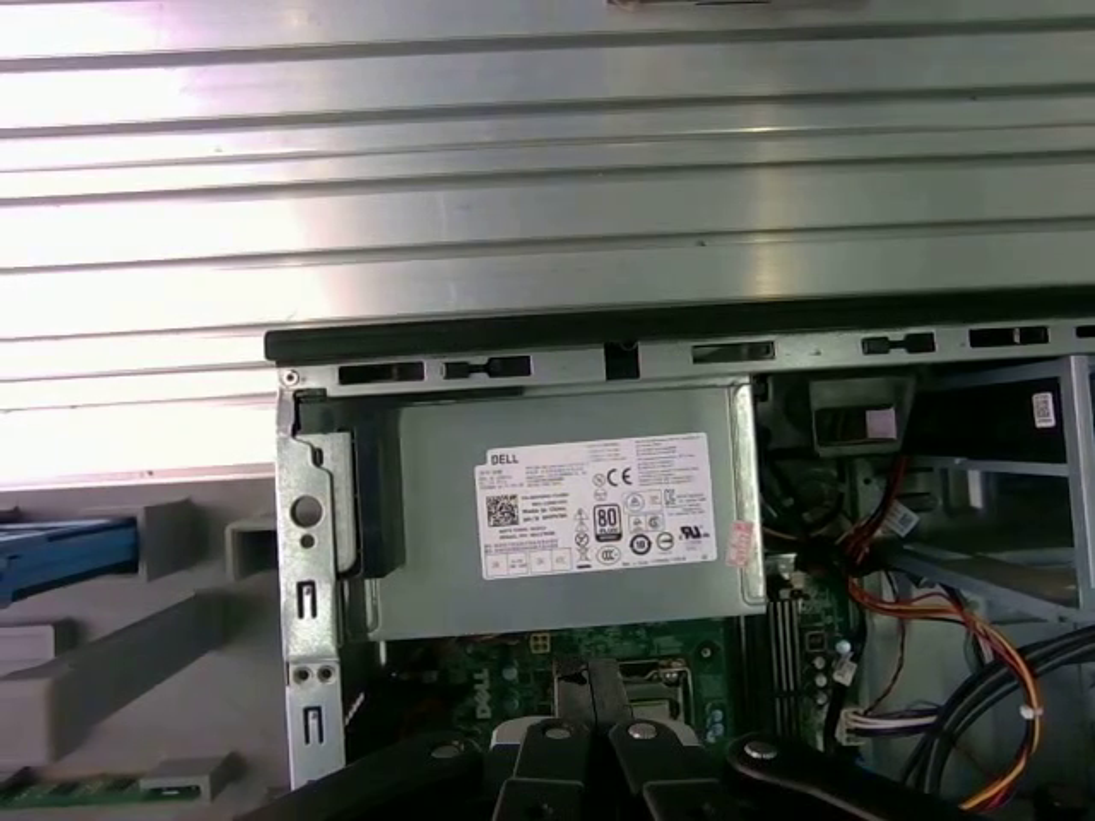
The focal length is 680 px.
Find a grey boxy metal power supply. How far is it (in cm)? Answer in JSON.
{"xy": [574, 513], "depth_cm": 22.1}
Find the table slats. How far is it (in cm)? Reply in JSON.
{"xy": [550, 170], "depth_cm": 38.6}
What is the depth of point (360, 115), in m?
0.384
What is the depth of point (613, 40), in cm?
38.8
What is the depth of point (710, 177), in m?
0.388
